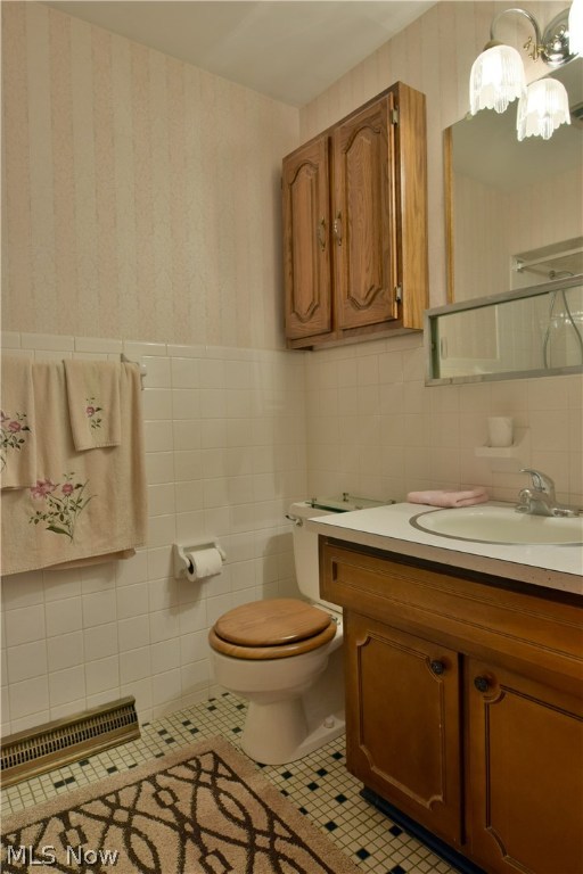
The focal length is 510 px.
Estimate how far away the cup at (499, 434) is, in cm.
142.6
